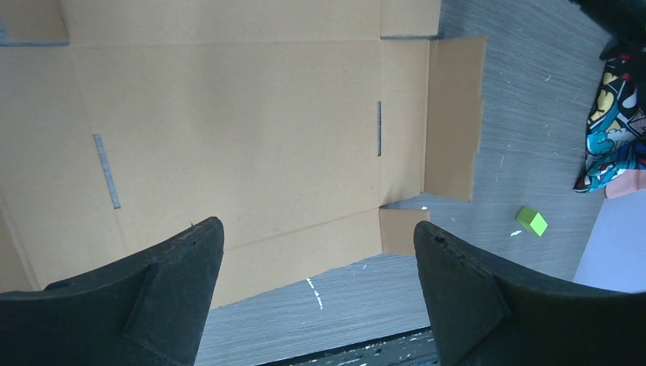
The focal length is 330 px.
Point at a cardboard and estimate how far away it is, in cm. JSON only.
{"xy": [229, 93], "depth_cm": 27.6}
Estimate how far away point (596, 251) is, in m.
0.697
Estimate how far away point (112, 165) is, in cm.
25.0
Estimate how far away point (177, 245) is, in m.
0.108
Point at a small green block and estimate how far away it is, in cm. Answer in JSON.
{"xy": [530, 219], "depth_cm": 52.5}
